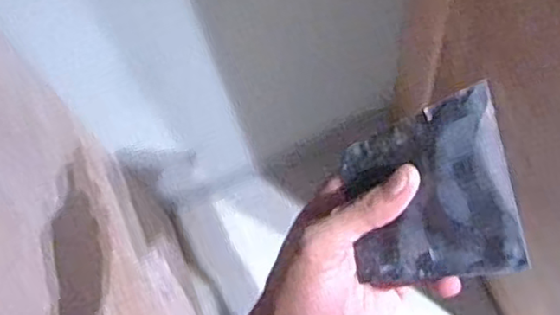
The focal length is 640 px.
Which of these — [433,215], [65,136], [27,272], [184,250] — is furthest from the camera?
[184,250]

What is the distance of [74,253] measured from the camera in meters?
0.83

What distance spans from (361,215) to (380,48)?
979mm

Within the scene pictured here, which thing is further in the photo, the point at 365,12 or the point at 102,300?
the point at 365,12

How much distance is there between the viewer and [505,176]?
31.7 centimetres

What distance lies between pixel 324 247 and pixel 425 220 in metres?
0.06

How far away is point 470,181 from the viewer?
331 millimetres

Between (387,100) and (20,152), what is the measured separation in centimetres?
77.8

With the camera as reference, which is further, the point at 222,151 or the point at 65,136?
the point at 222,151

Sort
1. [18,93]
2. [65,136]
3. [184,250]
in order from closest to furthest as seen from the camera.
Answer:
[18,93] < [65,136] < [184,250]

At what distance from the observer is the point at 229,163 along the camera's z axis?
5.267 feet

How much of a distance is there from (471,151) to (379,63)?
99.6 centimetres

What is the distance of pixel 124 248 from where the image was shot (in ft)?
3.57

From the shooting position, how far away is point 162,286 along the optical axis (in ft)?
4.14

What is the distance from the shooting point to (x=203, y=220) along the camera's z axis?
1688 millimetres

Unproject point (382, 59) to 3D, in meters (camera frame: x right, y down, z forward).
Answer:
(0.208, -0.200, 1.290)

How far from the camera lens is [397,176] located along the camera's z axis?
0.35 meters

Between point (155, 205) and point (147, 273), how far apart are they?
377mm

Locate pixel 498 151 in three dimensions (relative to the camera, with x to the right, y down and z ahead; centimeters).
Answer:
(11.3, -0.3, 32.1)

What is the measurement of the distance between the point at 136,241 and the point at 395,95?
22.99 inches

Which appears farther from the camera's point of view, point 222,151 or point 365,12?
point 222,151

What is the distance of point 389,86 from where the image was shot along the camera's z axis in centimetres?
133.3

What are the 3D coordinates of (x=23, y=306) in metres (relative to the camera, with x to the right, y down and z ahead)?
(-0.228, 0.134, 0.628)
